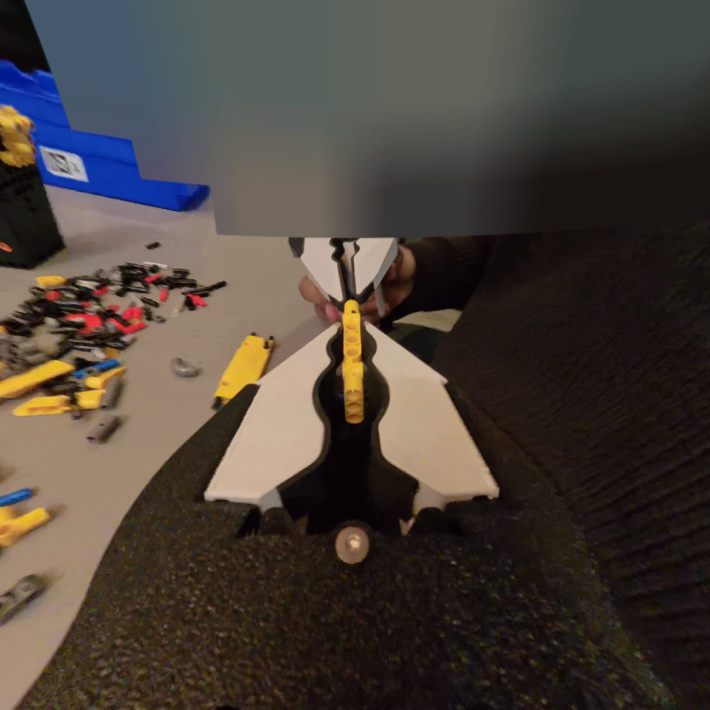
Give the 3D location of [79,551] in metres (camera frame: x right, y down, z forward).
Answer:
(-0.122, 0.087, 0.132)

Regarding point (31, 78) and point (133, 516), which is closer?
point (133, 516)

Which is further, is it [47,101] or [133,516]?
[47,101]

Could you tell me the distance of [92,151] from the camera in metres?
0.380

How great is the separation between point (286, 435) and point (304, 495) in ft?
0.050

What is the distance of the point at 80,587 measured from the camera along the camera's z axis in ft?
0.407

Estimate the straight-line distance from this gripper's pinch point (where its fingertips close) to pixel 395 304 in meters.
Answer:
0.155

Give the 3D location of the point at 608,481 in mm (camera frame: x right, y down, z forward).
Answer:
(109, 54, 128)

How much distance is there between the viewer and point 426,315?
45.7cm

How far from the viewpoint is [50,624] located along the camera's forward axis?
0.376 feet

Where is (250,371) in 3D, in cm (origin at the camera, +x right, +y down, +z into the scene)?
(-8.1, 1.2, 23.0)

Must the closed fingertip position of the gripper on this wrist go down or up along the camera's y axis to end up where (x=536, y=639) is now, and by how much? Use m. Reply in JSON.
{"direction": "down", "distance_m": 0.054}

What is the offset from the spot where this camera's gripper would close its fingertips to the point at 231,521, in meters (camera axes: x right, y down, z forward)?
(-0.024, 0.047, -0.094)

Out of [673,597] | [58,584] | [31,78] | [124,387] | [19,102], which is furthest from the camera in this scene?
[31,78]

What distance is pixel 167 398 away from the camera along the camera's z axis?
0.202 m

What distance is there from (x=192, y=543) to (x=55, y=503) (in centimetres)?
14.8

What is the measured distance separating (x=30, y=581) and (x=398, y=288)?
0.926 feet

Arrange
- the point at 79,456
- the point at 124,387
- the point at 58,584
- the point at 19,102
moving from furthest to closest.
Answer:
the point at 19,102 > the point at 124,387 > the point at 79,456 > the point at 58,584

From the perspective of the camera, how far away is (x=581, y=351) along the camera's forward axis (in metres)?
0.165

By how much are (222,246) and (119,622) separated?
418 mm

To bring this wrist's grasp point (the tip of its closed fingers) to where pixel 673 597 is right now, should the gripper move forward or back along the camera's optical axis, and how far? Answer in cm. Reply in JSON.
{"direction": "back", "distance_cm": 5.4}

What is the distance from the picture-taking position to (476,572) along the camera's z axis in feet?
0.159

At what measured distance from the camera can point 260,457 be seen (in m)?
0.072

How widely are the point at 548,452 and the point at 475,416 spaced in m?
0.103

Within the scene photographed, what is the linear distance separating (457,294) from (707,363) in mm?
244

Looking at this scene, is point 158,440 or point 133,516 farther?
point 158,440

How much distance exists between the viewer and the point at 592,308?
16.9 centimetres
